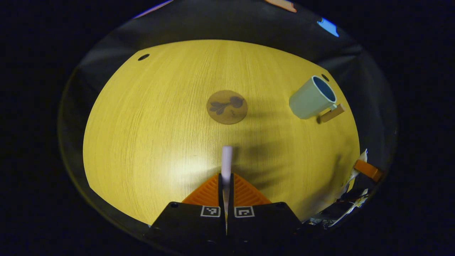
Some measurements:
The pale green mug at pixel column 311, row 99 to the brown flower-printed coaster at pixel column 226, row 107, how far, in meters?
Answer: 0.164 m
Could you tell me the width of the brown flower-printed coaster, in meters?
Answer: 0.076 m
